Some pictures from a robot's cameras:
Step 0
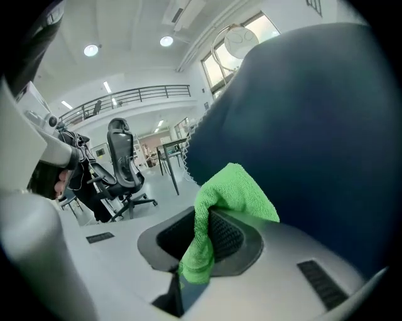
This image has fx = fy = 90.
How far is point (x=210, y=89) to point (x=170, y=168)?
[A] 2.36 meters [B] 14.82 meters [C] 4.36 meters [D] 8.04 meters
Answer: [C]
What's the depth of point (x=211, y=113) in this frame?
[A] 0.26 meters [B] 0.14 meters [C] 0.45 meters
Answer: [B]
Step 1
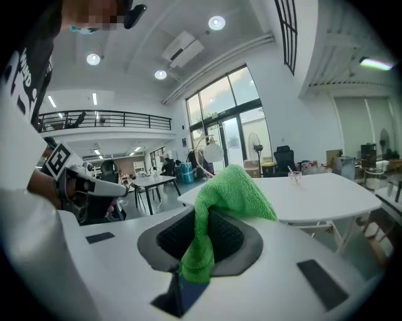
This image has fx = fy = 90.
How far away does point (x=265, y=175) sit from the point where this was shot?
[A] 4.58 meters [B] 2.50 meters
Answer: [B]
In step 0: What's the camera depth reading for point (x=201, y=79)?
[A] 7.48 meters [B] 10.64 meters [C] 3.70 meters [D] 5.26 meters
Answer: [C]
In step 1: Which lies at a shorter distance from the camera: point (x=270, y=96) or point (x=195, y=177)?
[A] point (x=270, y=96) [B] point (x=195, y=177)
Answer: [A]
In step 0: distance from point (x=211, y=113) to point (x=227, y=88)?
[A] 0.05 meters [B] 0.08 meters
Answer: [A]
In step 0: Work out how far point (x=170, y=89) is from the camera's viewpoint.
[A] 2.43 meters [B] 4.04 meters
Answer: [B]
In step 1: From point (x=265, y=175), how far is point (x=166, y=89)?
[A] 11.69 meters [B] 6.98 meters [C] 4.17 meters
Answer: [B]
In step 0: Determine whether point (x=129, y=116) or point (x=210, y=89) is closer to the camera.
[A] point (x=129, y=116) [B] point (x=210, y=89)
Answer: [A]
